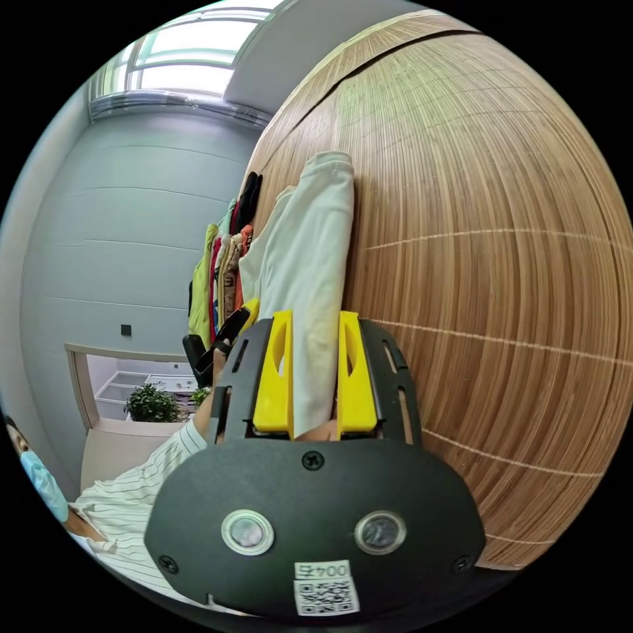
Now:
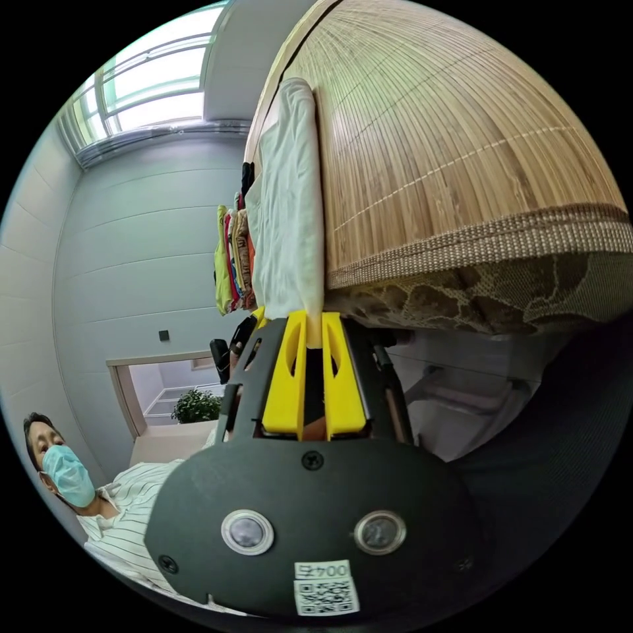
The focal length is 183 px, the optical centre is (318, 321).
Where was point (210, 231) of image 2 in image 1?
[198, 226]
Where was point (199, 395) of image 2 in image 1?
[153, 390]
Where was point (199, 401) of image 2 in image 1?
[153, 398]
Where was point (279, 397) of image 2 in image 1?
moved
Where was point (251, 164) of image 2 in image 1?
[259, 177]
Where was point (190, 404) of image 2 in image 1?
[143, 400]
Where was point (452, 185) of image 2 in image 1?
moved
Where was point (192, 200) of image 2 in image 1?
[186, 186]
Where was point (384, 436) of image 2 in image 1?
on the gripper
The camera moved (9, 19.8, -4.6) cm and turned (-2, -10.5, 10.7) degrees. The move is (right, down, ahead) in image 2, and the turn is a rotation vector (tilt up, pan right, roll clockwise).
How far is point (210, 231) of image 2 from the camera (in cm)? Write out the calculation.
In image 1: (198, 226)
Lens distortion: too large to triangulate
Estimated depth ≈ 163.8 cm
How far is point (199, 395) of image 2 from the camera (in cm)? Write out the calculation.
In image 1: (153, 390)
Lens distortion: too large to triangulate
Estimated depth ≈ 256.6 cm
